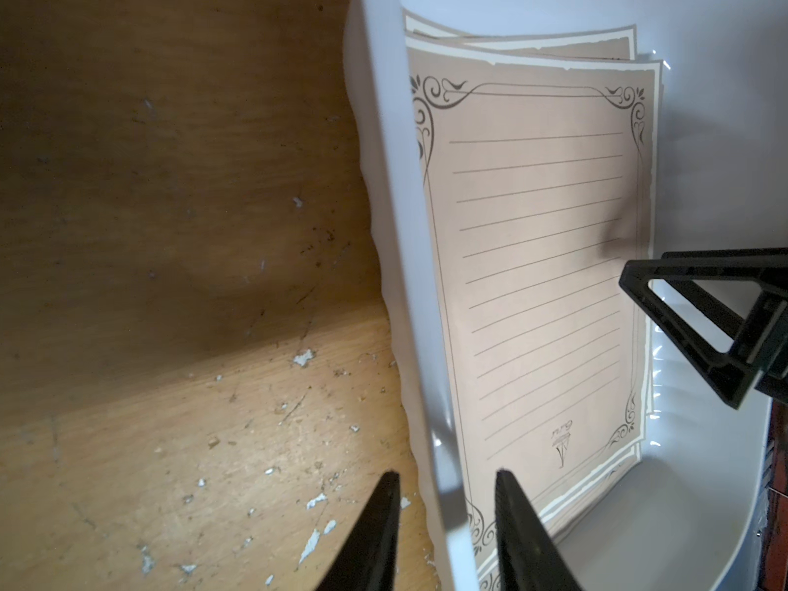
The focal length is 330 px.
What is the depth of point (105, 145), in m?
0.094
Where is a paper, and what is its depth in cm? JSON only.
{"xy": [536, 132], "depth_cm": 16.5}
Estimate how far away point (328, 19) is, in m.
0.117
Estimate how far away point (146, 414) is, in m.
0.108
